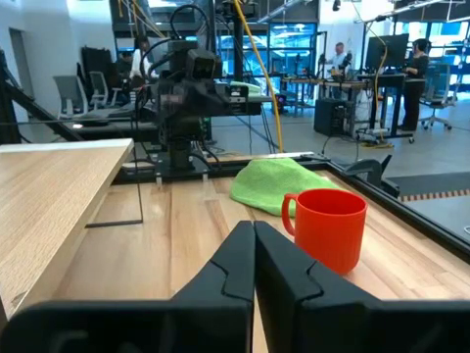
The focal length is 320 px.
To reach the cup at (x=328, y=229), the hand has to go right.
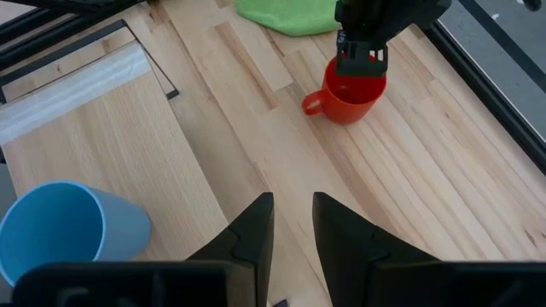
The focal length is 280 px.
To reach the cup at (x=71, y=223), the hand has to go left.
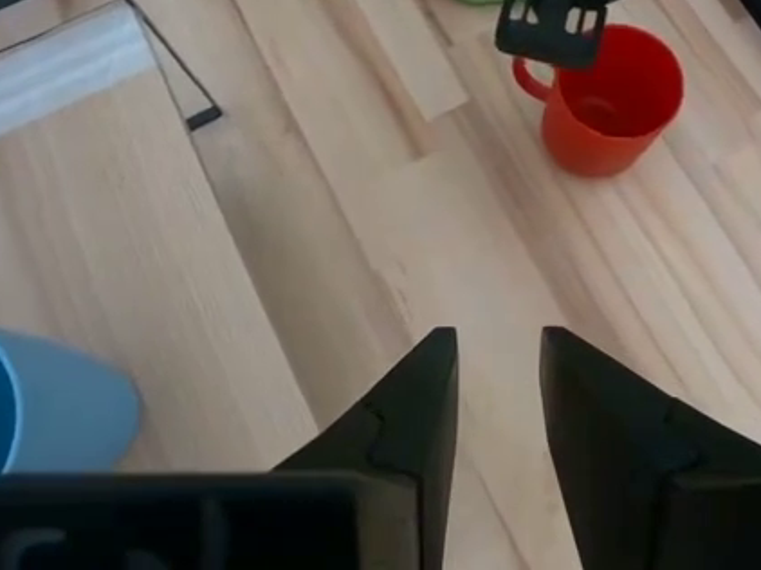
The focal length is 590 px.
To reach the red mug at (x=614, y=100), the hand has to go right.
